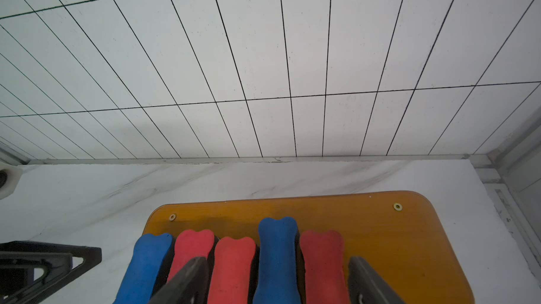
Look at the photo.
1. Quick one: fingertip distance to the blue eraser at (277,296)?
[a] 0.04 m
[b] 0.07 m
b
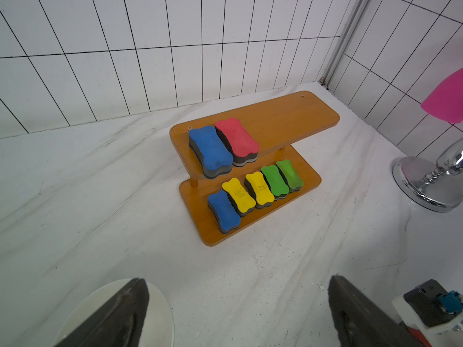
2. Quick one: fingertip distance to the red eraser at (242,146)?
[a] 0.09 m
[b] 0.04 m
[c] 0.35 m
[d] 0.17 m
d
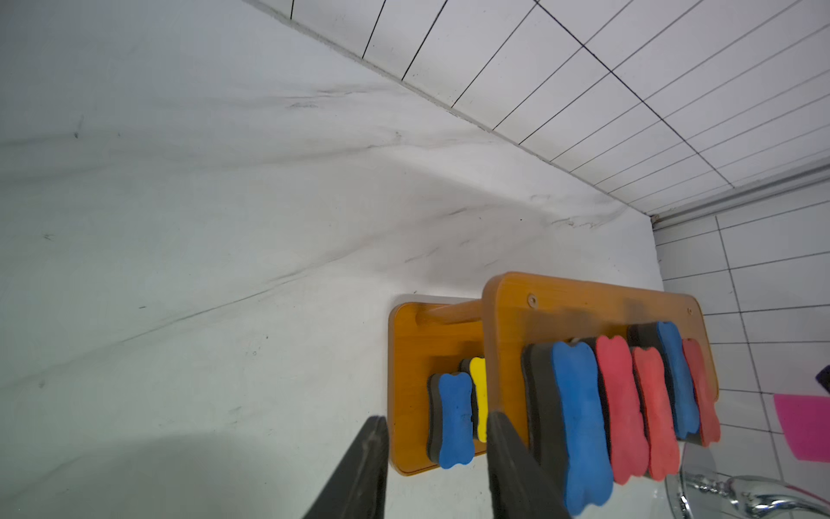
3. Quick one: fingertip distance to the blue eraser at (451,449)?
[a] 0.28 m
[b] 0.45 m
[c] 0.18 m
c
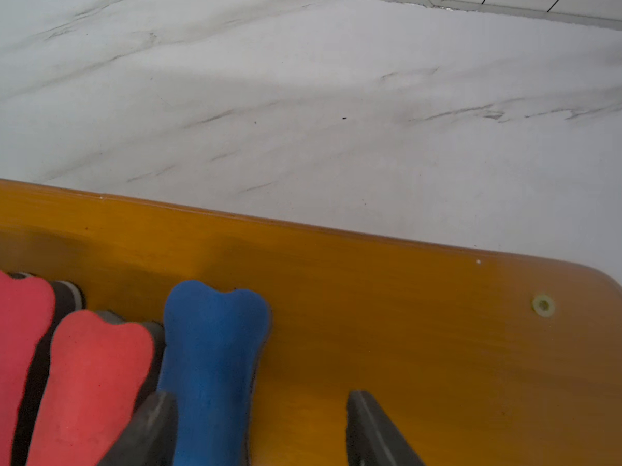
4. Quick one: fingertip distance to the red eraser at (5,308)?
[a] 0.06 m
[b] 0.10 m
b
